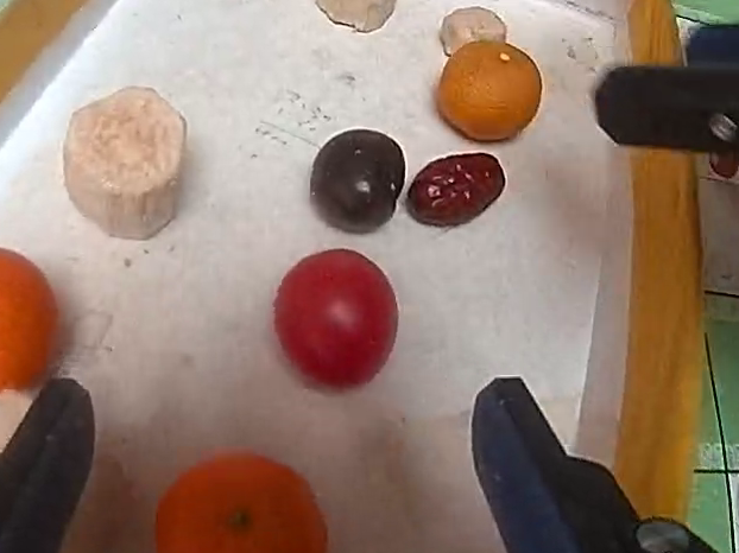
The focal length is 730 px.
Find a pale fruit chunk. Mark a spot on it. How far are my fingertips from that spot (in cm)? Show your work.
Where the fingertips would meet: at (277, 390), depth ≈ 13.1 cm
Pale fruit chunk: at (122, 157), depth ≈ 17.3 cm
Forward = object depth - fingertip depth = 17.3 - 13.1 = 4.2 cm
Right of the fingertips ≈ -3.7 cm
Down from the fingertips ≈ -4.5 cm
Straight-line distance = √(forward² + right² + down²) = √(4.2² + (-3.7)² + (-4.5)²) = 7.2 cm
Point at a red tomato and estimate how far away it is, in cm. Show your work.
Position in the image: (334, 312)
Edge pixels: (335, 249), (335, 387)
Size in pixels = 387 - 249 = 138 px
True size ≈ 3.2 cm
Depth = focal length × true size / size in pixels = 730 × 3.2 / 138 = 16.9 cm
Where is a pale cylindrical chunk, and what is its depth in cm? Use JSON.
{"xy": [472, 23], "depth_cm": 23.8}
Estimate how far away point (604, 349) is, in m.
0.18
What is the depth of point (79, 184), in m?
0.18
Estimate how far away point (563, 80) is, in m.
0.24
